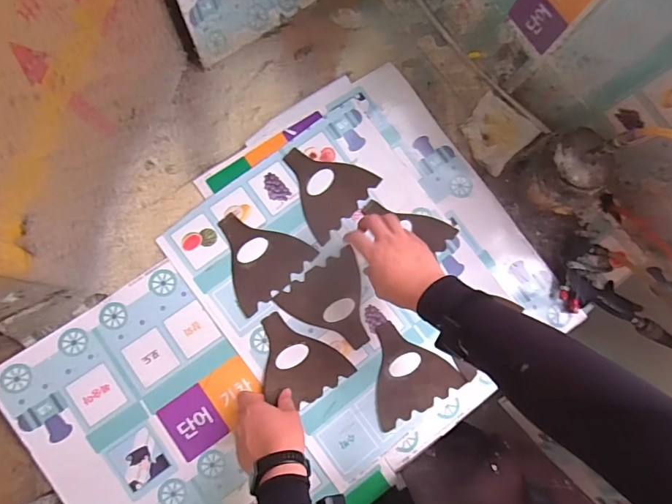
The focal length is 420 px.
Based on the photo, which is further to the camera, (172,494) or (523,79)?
(523,79)

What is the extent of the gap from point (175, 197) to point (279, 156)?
0.169 metres

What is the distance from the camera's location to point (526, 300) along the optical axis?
2.144 ft

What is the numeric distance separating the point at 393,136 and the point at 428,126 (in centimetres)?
6.0

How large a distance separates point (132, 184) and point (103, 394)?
0.991 feet

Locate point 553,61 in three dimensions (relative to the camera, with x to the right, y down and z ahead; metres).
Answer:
(0.317, -0.278, 0.609)

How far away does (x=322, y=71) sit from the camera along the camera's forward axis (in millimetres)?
688

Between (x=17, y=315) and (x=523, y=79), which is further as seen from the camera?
(x=523, y=79)

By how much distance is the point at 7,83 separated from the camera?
0.390 metres

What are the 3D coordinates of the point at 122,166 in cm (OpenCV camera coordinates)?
(-29.7, -11.9, 59.4)

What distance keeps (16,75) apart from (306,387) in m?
0.492

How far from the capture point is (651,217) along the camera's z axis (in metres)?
0.629

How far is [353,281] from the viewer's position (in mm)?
639

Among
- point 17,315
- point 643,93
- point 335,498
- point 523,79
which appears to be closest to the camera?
point 335,498

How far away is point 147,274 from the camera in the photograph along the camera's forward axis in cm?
62.4

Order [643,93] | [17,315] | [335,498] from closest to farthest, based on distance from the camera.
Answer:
1. [335,498]
2. [643,93]
3. [17,315]

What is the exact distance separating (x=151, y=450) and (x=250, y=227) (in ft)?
1.127

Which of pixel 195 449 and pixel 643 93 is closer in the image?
pixel 643 93

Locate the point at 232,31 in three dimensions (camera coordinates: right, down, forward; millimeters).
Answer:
(-161, -345, 664)

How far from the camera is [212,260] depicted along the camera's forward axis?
2.070ft

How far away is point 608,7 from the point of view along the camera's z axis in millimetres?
502

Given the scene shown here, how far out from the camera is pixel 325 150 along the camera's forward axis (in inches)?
26.04

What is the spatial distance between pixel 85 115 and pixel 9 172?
0.399 feet
